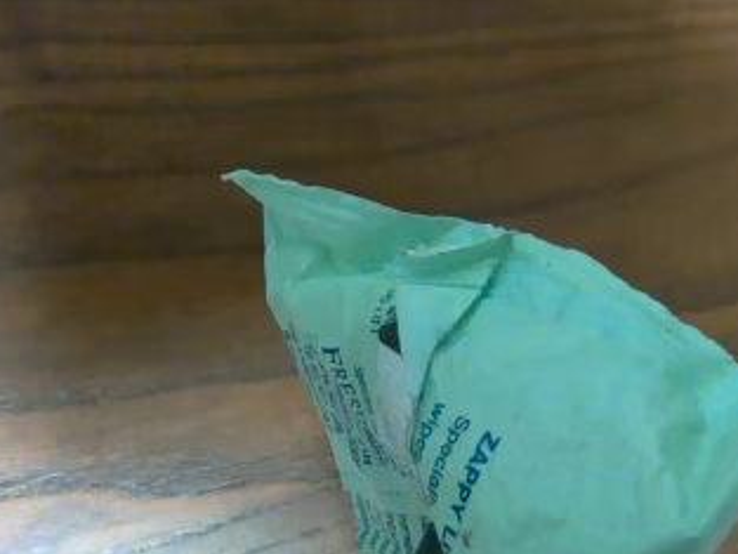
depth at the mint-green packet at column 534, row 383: 2.7 inches
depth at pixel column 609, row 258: 7.0 inches
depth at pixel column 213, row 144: 6.0 inches
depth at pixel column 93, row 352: 5.8 inches
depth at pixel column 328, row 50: 6.3 inches
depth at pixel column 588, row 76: 7.0 inches
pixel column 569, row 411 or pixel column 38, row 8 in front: pixel column 569, row 411
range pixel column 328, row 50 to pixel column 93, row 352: 2.9 inches
